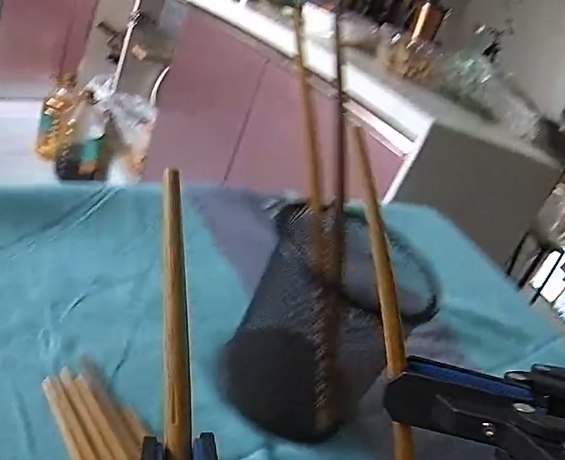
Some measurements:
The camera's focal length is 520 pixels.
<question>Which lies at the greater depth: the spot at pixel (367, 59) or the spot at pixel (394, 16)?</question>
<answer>the spot at pixel (394, 16)</answer>
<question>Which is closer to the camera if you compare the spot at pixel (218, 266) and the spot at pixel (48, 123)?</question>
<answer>the spot at pixel (218, 266)</answer>
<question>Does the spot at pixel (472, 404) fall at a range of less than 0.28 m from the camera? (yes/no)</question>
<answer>yes</answer>
